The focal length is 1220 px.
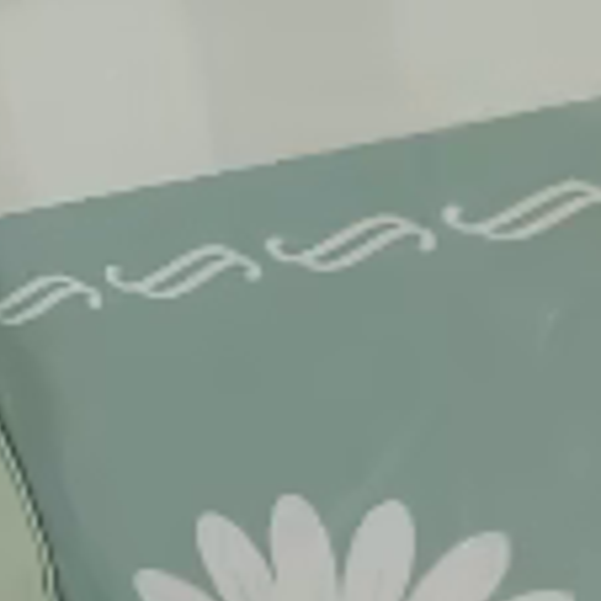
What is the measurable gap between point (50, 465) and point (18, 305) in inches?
1.54

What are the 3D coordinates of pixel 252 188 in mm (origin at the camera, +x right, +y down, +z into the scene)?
(-10, -23, 256)

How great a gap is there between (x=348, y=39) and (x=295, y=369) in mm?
68

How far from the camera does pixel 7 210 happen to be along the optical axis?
0.26 m

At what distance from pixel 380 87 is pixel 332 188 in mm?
21

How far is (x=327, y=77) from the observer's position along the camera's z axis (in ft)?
0.81

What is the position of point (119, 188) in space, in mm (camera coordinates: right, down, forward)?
(-38, -24, 260)

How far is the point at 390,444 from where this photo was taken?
268 mm

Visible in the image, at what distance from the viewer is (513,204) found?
0.823 ft

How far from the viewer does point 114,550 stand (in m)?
0.28

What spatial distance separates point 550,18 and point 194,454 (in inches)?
4.47

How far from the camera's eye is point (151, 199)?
259 millimetres

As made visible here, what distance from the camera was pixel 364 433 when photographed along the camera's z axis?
10.54 inches

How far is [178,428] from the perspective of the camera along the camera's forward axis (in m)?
0.27

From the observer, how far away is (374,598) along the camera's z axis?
0.28m

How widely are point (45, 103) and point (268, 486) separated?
0.10 meters

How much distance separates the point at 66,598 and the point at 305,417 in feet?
0.26

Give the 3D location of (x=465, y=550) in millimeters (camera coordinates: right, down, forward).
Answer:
(36, 55, 272)
